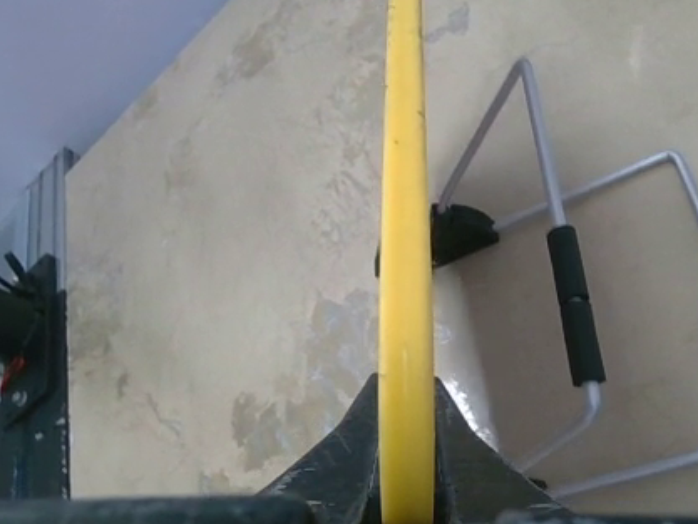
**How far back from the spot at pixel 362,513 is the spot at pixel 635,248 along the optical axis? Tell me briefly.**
Something like 23.1cm.

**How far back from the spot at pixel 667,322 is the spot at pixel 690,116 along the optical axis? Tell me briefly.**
Something like 4.3cm.

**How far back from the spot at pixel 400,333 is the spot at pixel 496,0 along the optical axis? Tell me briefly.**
Something like 38.5cm.

